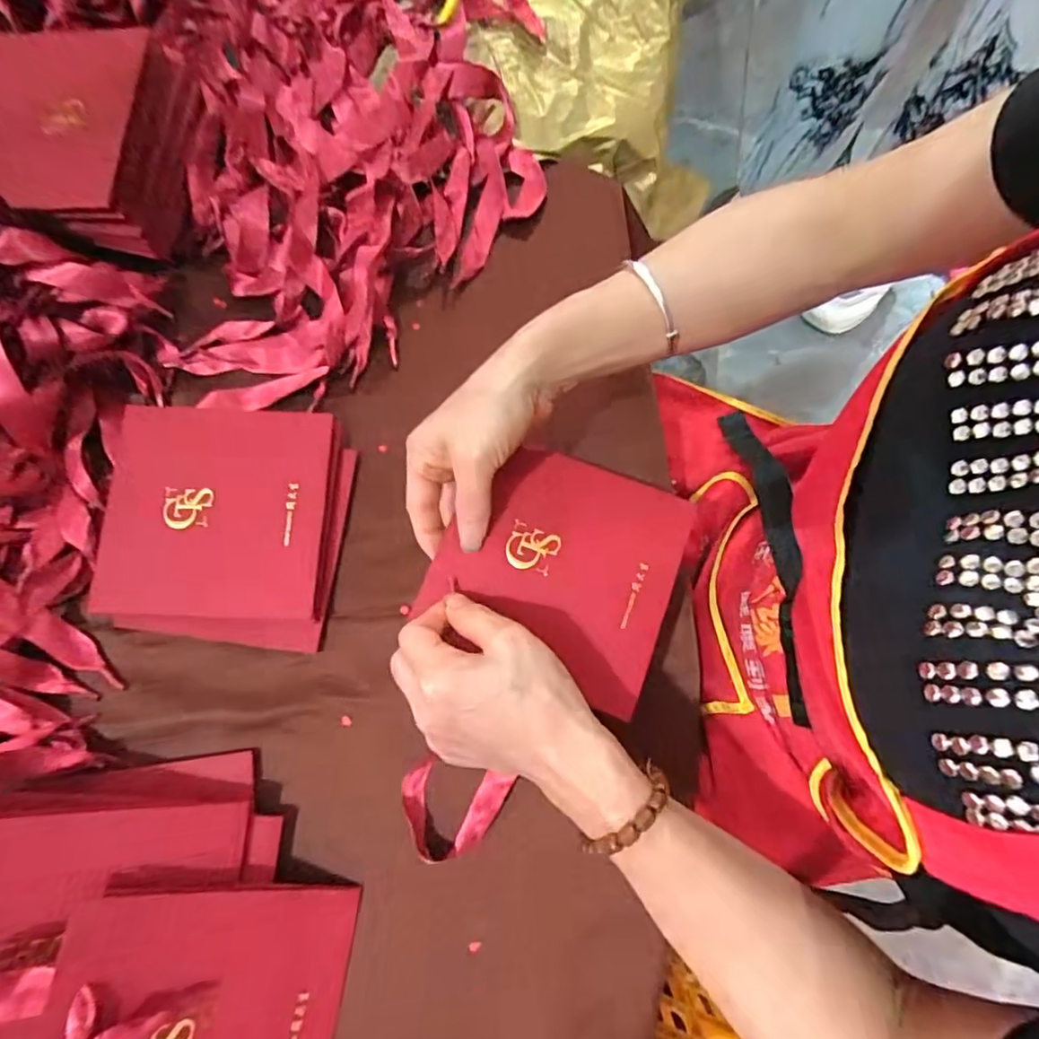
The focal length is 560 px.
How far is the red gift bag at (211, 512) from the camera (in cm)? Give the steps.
Edge pixels: (104, 512), (326, 512)
Actual span ≈ 14.5 cm
Span in pixels = 326 − 104 = 222 px
Depth = focal length × actual span ÷ span in pixels = 560 × 14.5 ÷ 222 = 36.6 cm
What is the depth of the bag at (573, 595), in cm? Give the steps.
Edge pixels: (447, 528), (666, 615)
Actual span ≈ 14.1 cm
Span in pixels = √((666 − 447)² + (615 − 528)²) = 236 px
Depth = focal length × actual span ÷ span in pixels = 560 × 14.1 ÷ 236 = 33.5 cm
